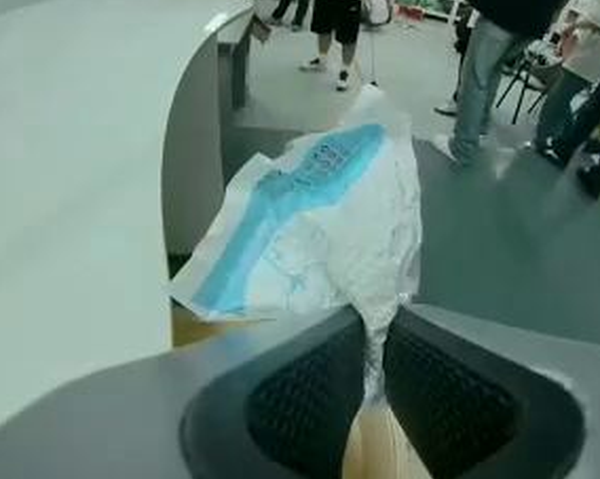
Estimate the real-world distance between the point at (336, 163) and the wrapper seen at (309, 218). 2.2 cm
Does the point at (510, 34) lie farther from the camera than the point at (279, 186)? yes
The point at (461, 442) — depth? 8.0 cm
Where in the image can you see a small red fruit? not in view
